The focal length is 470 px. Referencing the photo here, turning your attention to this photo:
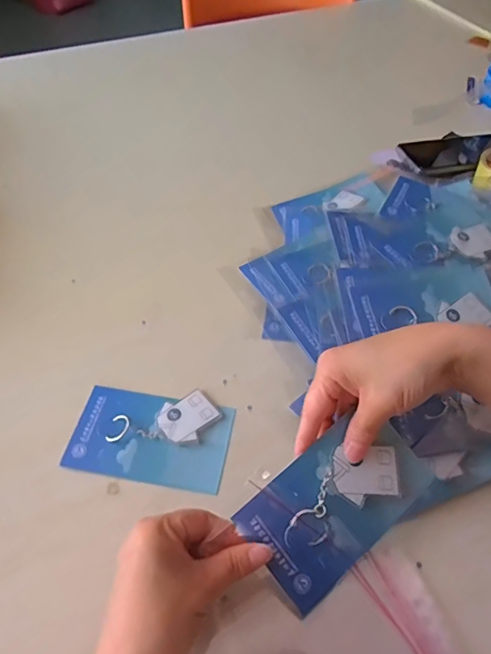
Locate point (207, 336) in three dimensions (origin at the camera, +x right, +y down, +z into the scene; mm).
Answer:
(-38, 9, 476)

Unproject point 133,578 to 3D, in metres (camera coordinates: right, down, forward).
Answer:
(-0.064, 0.144, 0.268)

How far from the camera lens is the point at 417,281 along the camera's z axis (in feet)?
1.45

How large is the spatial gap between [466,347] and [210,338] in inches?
9.81

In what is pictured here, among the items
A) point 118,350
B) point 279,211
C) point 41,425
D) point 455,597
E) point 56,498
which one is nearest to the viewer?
point 455,597

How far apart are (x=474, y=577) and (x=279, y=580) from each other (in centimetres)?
14.3

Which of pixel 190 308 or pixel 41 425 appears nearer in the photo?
pixel 41 425

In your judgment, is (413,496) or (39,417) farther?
(39,417)

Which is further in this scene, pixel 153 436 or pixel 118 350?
pixel 118 350

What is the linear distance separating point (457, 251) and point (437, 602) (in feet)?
1.03

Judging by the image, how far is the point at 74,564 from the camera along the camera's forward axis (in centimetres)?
35.2

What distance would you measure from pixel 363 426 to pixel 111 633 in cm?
19.5

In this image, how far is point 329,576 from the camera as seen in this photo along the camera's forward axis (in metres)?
0.32

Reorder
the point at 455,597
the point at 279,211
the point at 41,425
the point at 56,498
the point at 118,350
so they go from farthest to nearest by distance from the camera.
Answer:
the point at 279,211 → the point at 118,350 → the point at 41,425 → the point at 56,498 → the point at 455,597

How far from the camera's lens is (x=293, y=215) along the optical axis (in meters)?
0.58

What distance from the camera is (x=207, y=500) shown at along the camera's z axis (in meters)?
0.38

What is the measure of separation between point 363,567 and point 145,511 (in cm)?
17.0

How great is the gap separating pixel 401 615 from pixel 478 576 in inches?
2.55

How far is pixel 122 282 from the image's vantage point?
531 millimetres

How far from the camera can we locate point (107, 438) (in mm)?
407

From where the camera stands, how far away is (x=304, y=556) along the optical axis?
32.0 cm

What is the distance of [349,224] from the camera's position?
51.1 centimetres

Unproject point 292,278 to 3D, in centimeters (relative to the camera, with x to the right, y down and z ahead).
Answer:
(4.9, -5.0, 48.5)
